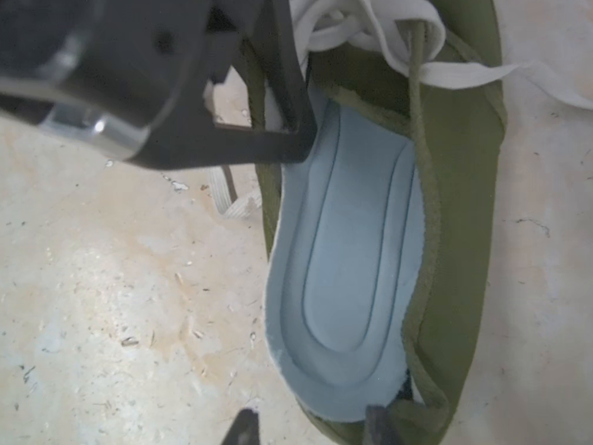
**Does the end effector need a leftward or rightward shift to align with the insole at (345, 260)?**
Right

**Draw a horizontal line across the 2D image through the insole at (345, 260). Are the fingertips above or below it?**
Below

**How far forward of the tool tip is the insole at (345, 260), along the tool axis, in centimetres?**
6.6 centimetres

